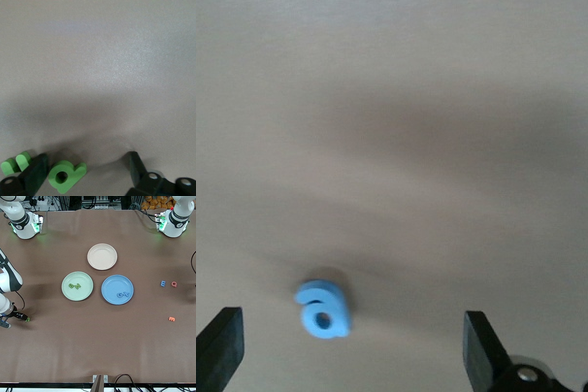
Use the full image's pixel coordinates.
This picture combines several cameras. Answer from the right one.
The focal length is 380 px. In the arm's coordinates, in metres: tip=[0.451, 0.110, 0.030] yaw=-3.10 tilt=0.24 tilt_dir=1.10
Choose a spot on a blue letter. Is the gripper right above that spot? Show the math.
Blue letter: pixel (324, 309)
Going straight down, the gripper lands at: (366, 280)
Offset right in the picture ~ -0.023 m
Offset up in the picture ~ -0.015 m
Picture right, in the arm's axes = (cos(yaw), sin(yaw)) = (cos(-3.10), sin(-3.10)) = (-0.999, -0.042)
Picture up, in the arm's axes = (-sin(yaw), cos(yaw)) = (0.042, -0.999)
Move = offset right * picture right + offset up * picture up = -0.023 * (-0.999, -0.042) + (-0.015) * (0.042, -0.999) = (0.022, 0.016) m
Target = tip + move = (0.451, 0.110) + (0.022, 0.016) = (0.473, 0.126) m
Distance to move = sqrt(0.022**2 + 0.016**2) = 0.027 m
Lined up (within 0.02 m)? 0.027 >= 0.02, so no
